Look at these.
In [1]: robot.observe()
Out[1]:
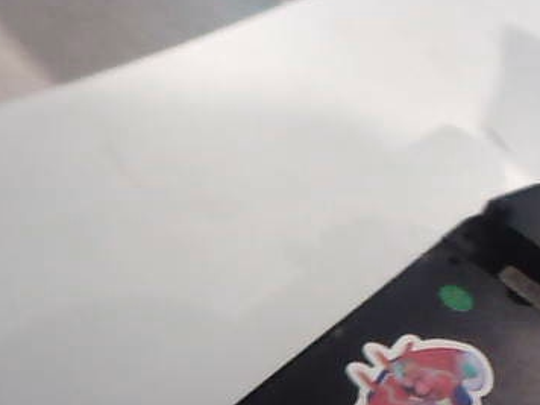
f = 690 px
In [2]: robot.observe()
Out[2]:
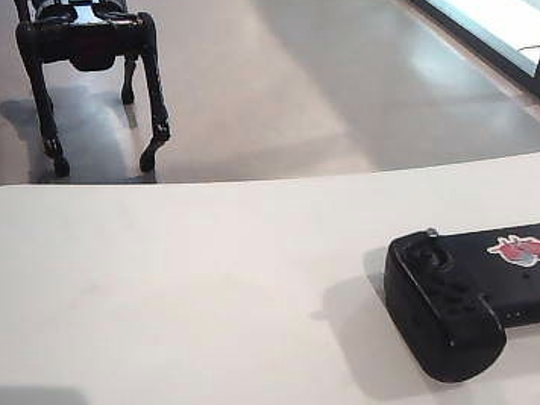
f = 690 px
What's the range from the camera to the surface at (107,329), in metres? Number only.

0.434

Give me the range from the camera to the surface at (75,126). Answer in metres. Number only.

2.153

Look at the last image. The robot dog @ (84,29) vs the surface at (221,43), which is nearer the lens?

robot dog @ (84,29)

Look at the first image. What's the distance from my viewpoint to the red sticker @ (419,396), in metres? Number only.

0.182

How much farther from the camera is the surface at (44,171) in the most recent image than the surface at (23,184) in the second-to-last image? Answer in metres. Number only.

1.712

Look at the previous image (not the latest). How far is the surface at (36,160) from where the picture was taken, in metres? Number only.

0.224

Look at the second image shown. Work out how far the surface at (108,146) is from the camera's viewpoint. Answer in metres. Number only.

2.058

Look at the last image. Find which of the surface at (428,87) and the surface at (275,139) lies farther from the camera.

surface at (428,87)

